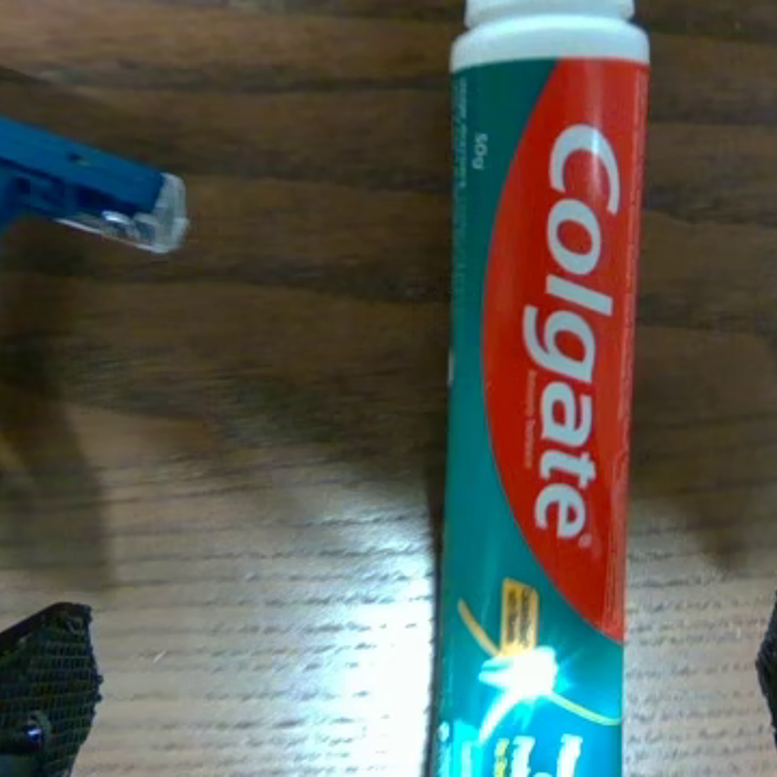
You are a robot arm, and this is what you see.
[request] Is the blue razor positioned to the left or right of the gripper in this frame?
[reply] Left
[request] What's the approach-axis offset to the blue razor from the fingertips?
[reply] 1.1 cm
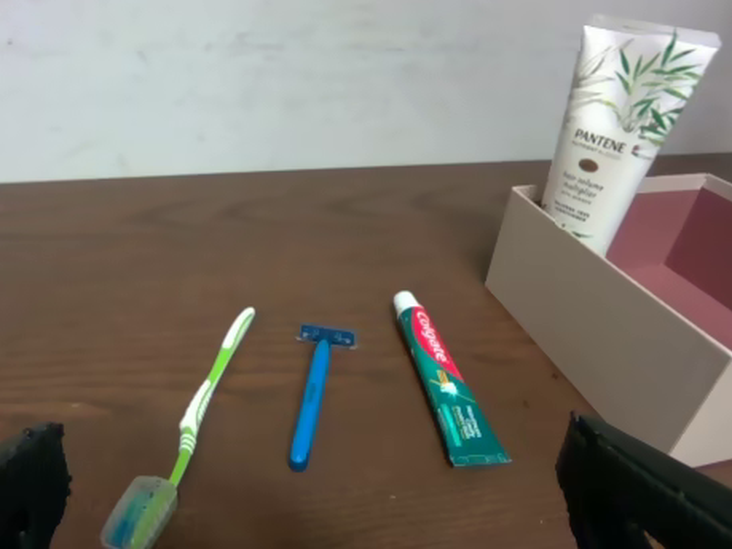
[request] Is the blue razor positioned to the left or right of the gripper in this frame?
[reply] Right
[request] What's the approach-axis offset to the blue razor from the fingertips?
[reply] 23.5 cm
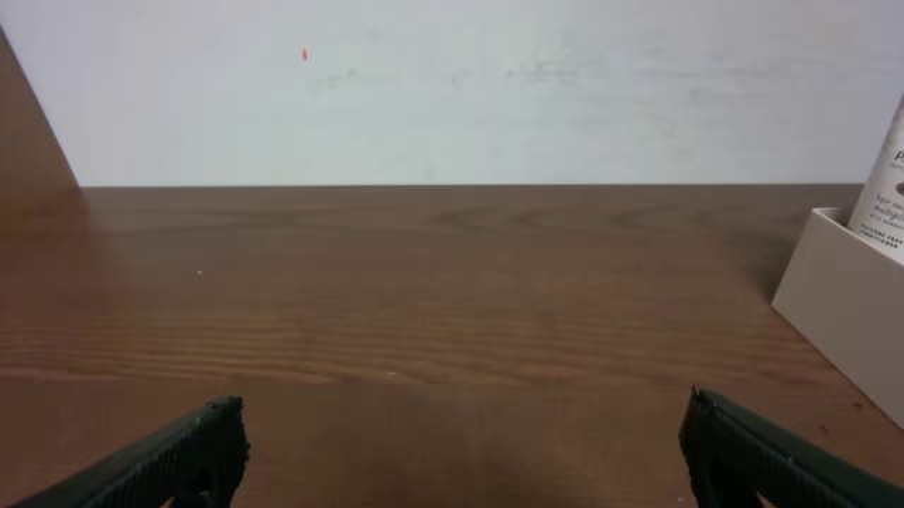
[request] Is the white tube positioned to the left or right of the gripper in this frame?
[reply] Right
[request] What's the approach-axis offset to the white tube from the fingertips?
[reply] 20.5 cm
